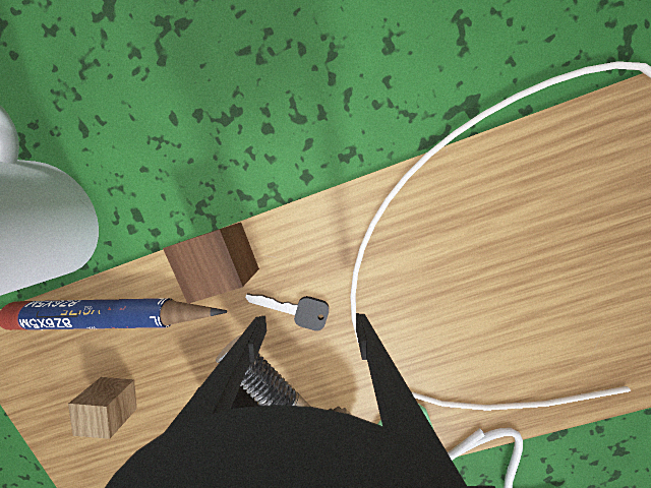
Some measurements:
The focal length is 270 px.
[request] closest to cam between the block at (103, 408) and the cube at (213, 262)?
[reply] The cube.
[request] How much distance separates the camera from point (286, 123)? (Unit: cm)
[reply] 15.7 centimeters.
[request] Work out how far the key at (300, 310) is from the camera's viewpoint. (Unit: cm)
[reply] 17.3 centimeters.
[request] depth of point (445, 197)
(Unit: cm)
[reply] 16.0 centimeters.
